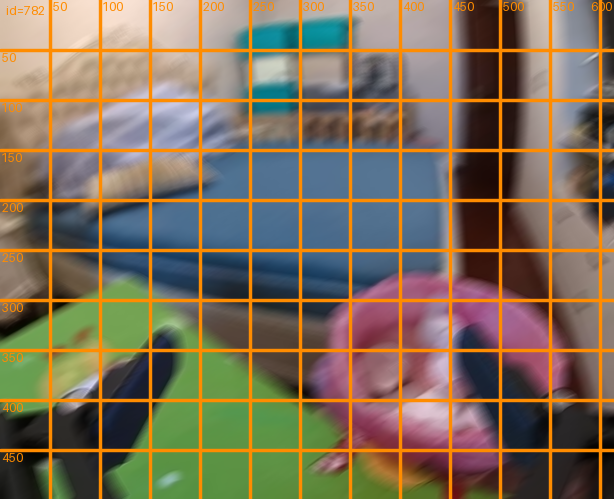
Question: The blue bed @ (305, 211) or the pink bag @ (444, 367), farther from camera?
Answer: the blue bed

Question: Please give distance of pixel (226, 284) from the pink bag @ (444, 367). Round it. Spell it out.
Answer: sixty-six centimetres

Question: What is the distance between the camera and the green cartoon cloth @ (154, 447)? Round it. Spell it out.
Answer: twenty-two centimetres

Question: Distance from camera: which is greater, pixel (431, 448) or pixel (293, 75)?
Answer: pixel (293, 75)

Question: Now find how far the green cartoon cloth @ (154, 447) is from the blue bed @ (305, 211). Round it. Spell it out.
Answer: eighty-six centimetres

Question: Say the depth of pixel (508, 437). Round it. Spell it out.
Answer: six centimetres

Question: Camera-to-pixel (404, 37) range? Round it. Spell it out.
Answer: three hundred ten centimetres

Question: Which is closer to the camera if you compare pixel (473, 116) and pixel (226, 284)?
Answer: pixel (226, 284)

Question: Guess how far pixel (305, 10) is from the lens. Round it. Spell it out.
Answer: three hundred thirty-seven centimetres

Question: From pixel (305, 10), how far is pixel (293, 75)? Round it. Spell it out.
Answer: one hundred thirty-one centimetres

